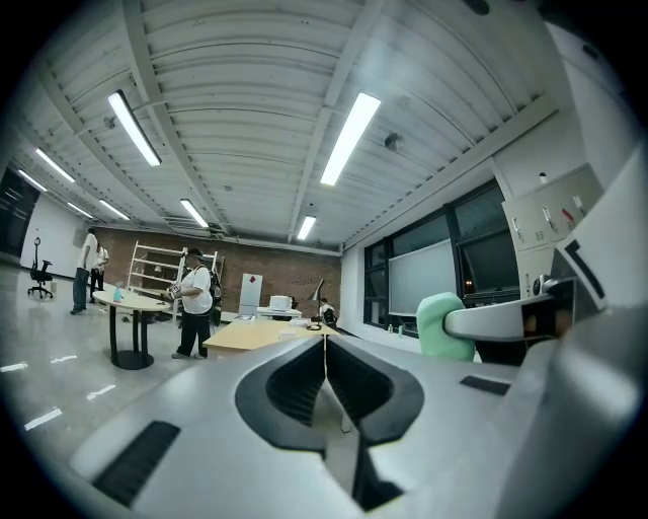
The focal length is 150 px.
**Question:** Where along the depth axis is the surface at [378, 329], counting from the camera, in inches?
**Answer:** Its depth is about 129.9in.

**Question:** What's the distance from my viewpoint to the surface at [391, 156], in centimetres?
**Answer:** Estimated at 174.3cm.

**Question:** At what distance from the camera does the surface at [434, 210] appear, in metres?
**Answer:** Looks like 2.371m.

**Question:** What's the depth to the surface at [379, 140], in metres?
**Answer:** Estimated at 1.535m.

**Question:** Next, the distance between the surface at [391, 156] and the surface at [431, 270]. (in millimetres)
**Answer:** approx 1995mm

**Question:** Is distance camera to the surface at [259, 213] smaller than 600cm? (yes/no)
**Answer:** yes

